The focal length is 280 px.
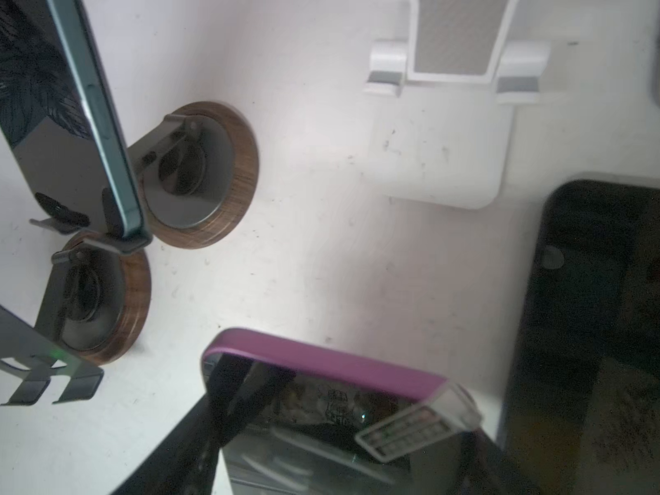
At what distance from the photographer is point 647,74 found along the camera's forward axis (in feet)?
0.411

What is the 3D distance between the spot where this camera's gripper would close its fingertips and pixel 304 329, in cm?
6.4

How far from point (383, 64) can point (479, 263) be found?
3.85 inches

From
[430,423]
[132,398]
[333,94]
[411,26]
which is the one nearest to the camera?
[430,423]

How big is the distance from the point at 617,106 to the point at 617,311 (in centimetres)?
8.8

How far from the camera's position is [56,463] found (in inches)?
7.89

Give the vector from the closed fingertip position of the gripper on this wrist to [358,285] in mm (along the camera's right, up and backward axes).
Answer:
(17, 30, -56)

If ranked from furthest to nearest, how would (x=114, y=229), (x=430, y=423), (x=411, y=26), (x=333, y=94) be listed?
(x=333, y=94) → (x=114, y=229) → (x=411, y=26) → (x=430, y=423)

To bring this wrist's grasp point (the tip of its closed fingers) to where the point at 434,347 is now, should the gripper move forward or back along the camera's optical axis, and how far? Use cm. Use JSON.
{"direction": "forward", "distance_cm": 4.4}

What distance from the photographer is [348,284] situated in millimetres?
153

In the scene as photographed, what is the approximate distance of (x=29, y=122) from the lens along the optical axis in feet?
0.381

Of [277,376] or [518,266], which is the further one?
[518,266]

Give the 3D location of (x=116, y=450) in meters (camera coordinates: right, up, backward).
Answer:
(-0.143, -0.128, -0.187)

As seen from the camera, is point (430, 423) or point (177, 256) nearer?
point (430, 423)

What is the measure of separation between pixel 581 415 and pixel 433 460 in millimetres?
94

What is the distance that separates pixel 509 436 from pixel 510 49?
0.148 m

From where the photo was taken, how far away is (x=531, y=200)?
134mm

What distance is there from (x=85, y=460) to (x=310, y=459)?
0.215 metres

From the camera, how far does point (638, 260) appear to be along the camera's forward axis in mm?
114

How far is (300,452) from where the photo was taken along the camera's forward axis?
0.080 metres

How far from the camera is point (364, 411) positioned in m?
0.067

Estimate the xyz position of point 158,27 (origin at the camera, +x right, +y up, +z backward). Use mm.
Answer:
(-135, 162, -213)

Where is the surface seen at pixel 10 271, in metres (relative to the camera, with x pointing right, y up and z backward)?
(-0.273, -0.019, -0.235)

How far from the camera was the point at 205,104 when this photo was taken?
184 mm

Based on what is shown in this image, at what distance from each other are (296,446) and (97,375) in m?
0.157

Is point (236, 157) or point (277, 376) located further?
point (236, 157)

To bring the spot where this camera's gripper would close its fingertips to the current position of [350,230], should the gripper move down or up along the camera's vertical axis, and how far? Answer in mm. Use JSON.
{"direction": "up", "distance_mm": 58}
